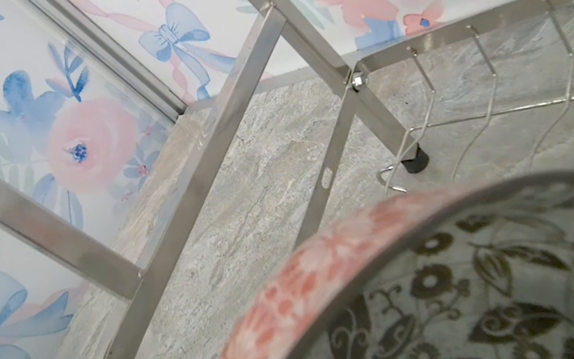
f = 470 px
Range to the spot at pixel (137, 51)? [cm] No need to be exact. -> 66 cm.
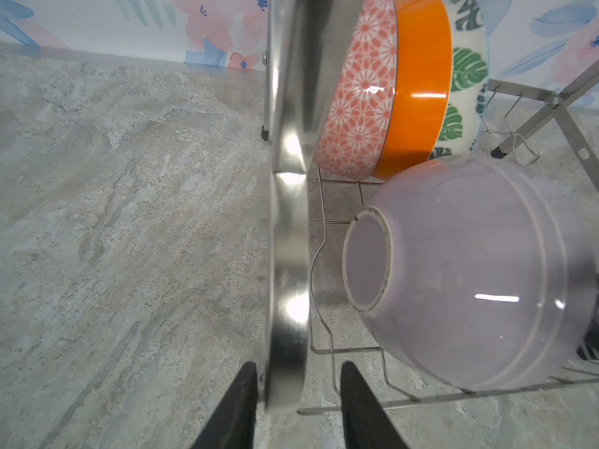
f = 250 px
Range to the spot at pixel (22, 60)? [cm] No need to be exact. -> 27 cm.
